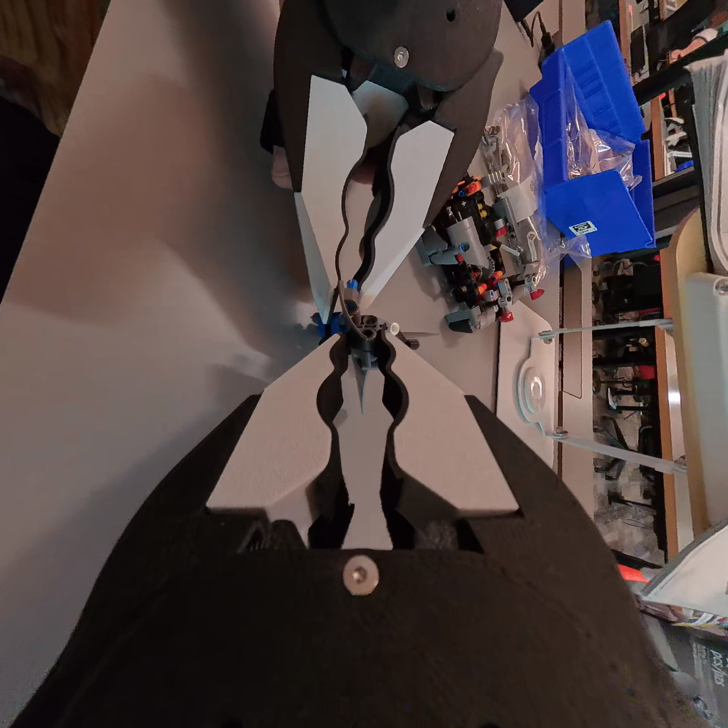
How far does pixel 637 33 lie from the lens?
1.788 meters

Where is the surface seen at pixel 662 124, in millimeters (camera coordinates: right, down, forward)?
(1527, -1223, 1562)

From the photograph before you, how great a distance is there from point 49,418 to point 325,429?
5.01 inches

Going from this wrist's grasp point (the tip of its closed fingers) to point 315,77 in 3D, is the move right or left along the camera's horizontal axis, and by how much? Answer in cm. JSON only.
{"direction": "left", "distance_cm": 1.9}

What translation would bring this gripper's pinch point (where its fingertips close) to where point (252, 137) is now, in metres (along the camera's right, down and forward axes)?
(-0.069, -0.125, 0.037)

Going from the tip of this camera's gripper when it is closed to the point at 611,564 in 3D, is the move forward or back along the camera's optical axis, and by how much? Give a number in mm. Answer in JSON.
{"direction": "back", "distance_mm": 98}

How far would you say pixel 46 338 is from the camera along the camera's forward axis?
0.415ft

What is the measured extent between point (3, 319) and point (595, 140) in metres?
0.753

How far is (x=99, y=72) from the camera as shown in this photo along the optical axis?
14.3 centimetres

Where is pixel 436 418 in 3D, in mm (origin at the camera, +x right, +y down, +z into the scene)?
(20, 15, 86)

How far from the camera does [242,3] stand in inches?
7.47

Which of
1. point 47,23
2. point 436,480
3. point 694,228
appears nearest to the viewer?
point 436,480

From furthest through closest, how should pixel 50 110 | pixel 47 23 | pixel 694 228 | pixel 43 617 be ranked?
pixel 50 110
pixel 47 23
pixel 694 228
pixel 43 617

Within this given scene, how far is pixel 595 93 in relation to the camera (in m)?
0.484

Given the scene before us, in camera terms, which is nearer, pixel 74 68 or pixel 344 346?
pixel 344 346

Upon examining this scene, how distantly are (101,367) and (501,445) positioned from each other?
165 millimetres

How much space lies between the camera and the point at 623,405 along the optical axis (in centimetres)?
366.7

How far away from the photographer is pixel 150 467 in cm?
14.6

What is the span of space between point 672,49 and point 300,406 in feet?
18.751

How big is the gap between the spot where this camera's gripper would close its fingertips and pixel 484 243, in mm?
215

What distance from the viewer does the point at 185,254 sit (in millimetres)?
161

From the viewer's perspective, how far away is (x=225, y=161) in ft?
0.583

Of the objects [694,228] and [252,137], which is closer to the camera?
[252,137]

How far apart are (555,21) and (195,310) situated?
35.58 inches

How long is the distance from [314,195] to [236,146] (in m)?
0.091

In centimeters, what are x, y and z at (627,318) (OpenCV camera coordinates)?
(316.0, -54.3, 366.0)

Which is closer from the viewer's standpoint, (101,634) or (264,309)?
(101,634)
